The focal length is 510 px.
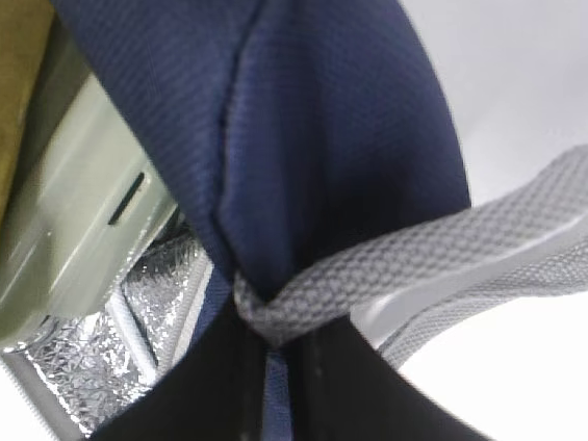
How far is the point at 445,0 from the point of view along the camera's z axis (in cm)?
18.0

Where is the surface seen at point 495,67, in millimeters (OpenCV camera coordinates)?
(71, -54, 181)

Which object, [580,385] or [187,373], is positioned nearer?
[187,373]

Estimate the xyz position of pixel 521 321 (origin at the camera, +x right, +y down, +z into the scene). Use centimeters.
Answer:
(8.5, 3.8, 19.7)

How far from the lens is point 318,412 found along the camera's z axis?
67 mm

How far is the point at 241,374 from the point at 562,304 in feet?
0.51

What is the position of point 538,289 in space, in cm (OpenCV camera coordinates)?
(8.8, 2.5, 18.9)

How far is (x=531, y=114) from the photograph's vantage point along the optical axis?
181 millimetres

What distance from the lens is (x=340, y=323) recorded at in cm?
9.1

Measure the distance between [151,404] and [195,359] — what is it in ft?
0.04

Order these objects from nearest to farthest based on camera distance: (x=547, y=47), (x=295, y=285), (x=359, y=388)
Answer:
(x=359, y=388), (x=295, y=285), (x=547, y=47)

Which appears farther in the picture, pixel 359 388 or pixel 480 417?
pixel 480 417

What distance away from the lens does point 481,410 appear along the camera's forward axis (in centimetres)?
21.0

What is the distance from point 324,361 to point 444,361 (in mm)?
145

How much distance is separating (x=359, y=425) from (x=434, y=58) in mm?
153

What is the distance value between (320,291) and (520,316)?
13.3cm

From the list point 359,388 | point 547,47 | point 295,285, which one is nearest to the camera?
point 359,388

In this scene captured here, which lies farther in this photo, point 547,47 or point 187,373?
point 547,47

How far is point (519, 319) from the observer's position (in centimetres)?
19.7

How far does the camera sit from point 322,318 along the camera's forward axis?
3.61 inches

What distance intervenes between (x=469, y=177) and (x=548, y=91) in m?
0.04

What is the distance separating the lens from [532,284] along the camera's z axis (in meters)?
0.19

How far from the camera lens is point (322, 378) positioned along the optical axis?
2.96 inches
